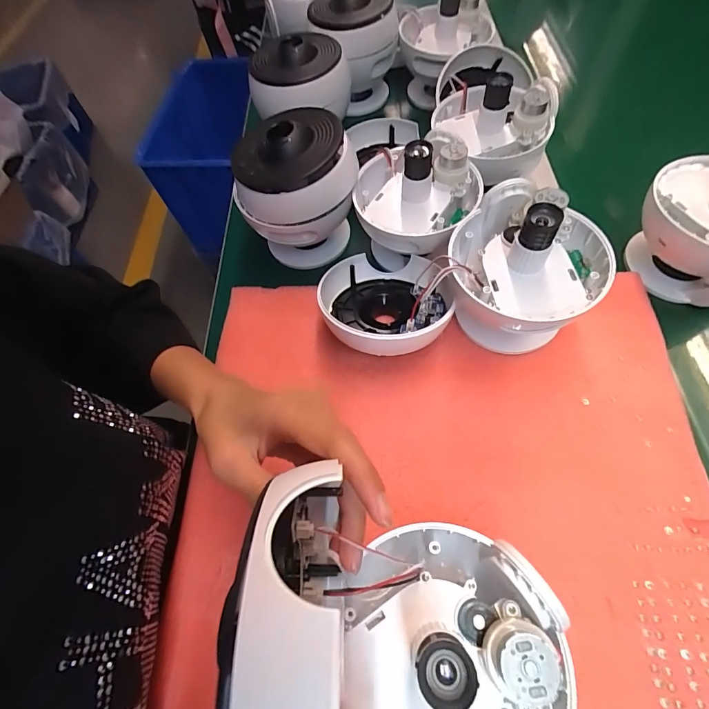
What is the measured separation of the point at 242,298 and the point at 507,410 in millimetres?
277

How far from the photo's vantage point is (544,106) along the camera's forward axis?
36.0 cm

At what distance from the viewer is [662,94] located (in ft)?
3.409

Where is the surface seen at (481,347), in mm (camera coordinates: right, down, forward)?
(113, -6, 343)

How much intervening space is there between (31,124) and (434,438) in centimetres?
181.9

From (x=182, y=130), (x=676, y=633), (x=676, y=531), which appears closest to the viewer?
(x=676, y=633)

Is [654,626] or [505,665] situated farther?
[654,626]

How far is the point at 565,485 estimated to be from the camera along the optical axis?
0.951ft

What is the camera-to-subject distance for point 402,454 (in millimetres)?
316

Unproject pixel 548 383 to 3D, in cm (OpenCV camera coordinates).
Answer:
(16.4, 2.5, 32.5)

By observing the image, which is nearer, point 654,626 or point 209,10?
point 654,626

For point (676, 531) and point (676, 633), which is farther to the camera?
point (676, 531)

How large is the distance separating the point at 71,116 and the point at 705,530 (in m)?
2.348

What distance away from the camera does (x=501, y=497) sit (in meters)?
0.291

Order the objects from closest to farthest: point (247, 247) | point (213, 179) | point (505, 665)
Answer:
point (505, 665) < point (247, 247) < point (213, 179)

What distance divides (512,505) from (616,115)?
51.77 inches

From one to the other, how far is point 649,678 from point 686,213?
0.338 m

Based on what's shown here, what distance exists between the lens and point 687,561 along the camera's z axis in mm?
256

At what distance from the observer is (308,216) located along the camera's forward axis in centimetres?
34.5

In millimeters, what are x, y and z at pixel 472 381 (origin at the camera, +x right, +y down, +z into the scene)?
(103, 23, 338)

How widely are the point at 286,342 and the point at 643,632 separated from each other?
0.339 meters

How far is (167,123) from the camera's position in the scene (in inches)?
40.67

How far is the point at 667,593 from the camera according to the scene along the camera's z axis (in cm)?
25.0
